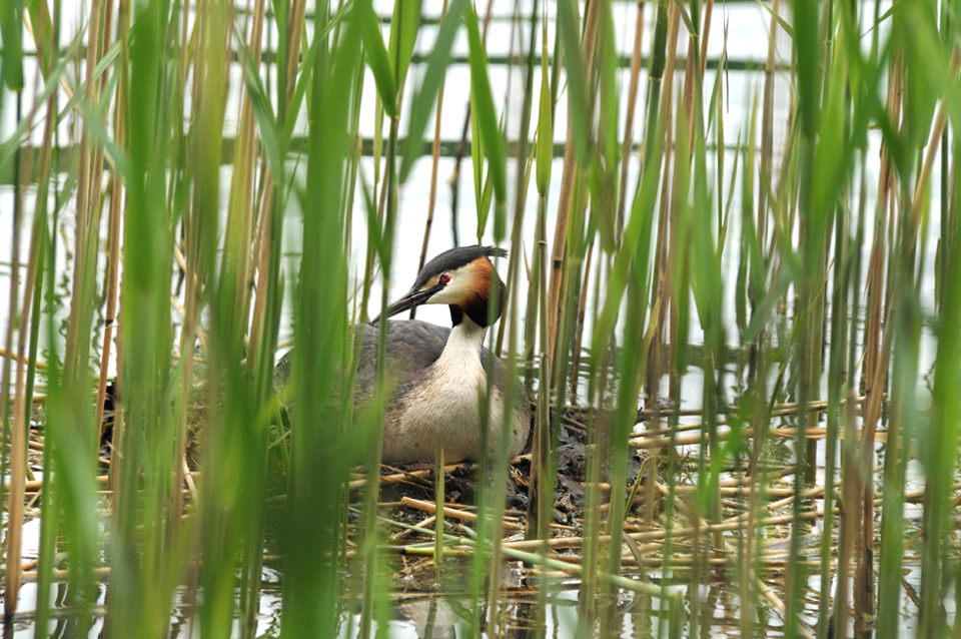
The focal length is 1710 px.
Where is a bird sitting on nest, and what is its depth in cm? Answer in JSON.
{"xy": [441, 366], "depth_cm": 174.9}
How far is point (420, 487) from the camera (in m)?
1.647
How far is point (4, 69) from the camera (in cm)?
107.8
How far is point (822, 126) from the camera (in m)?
1.057
